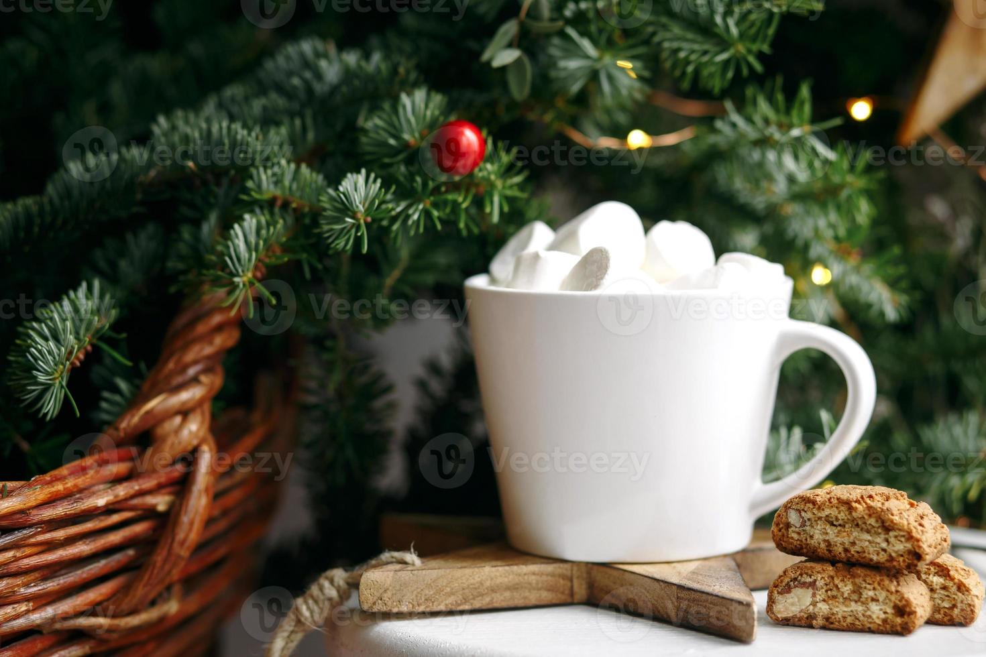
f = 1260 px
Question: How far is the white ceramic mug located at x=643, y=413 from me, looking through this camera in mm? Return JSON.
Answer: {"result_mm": 397}

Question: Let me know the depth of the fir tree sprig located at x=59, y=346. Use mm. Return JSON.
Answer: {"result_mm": 382}

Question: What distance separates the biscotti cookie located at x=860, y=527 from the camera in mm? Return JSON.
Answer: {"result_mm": 370}

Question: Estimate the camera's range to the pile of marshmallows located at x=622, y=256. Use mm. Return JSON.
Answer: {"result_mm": 414}

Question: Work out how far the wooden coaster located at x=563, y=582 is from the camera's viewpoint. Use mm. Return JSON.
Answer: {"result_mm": 411}

